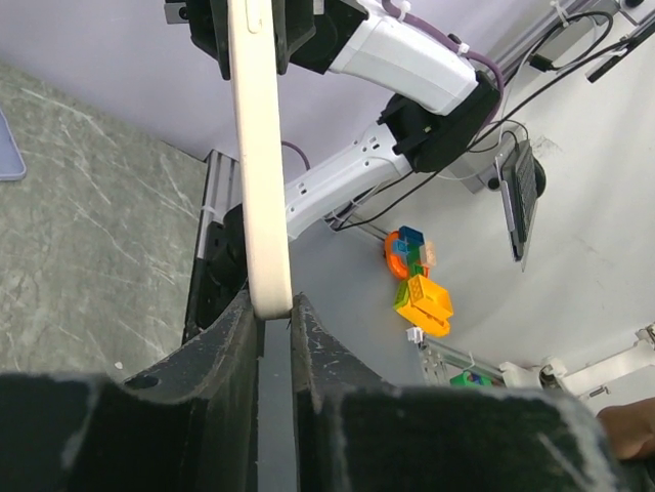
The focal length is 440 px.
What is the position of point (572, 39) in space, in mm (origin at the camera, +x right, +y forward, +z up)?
(370, 695, 313)

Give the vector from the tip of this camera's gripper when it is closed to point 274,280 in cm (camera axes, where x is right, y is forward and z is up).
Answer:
(0.3, -2.4, 0.9)

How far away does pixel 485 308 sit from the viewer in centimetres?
158.8

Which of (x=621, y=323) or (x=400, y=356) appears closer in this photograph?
(x=400, y=356)

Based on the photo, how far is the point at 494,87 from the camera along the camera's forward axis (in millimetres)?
462

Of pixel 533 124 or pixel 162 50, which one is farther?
pixel 533 124

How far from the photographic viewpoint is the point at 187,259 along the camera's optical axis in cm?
65.7

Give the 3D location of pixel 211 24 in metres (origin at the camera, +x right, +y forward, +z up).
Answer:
(-0.056, 0.207, 0.106)

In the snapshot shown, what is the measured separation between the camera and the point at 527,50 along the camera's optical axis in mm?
717

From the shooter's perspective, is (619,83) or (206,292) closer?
(206,292)

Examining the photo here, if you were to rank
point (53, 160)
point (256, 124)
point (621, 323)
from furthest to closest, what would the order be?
point (621, 323), point (53, 160), point (256, 124)

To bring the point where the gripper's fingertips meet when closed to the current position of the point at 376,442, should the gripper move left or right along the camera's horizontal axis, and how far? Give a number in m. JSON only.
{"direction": "right", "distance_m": 0.021}

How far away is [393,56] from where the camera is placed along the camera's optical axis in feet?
1.28

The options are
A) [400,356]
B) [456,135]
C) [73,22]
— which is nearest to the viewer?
[456,135]

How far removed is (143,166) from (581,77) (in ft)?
3.00

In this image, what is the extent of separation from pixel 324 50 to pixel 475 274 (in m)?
1.20

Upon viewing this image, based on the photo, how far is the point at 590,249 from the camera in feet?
4.72

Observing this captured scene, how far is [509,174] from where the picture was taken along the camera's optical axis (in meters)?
0.69

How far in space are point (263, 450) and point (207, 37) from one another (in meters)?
0.51

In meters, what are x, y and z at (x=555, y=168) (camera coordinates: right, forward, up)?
(0.578, 1.170, 0.197)

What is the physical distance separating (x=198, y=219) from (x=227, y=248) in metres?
0.12

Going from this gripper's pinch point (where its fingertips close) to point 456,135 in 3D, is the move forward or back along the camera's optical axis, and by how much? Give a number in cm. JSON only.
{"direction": "forward", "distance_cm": 35.1}

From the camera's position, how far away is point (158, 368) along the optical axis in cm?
8.1

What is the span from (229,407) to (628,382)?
1.16 metres

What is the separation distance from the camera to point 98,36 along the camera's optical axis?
664 mm

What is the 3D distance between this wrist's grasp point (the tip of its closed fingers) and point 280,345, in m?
0.55

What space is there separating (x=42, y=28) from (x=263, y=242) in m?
0.75
